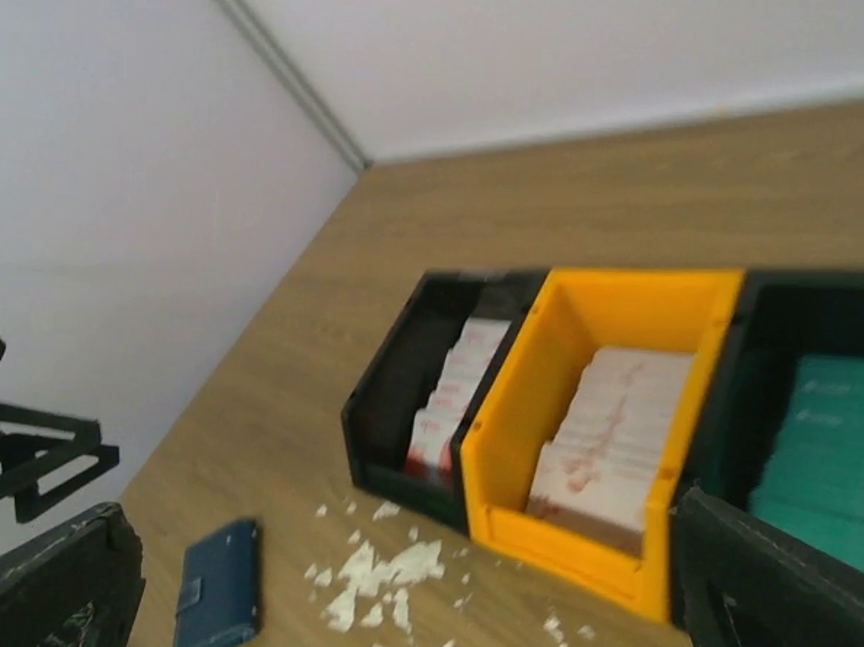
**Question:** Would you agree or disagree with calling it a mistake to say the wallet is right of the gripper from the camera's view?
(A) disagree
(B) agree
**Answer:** B

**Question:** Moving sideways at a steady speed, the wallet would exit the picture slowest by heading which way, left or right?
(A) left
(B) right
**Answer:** B

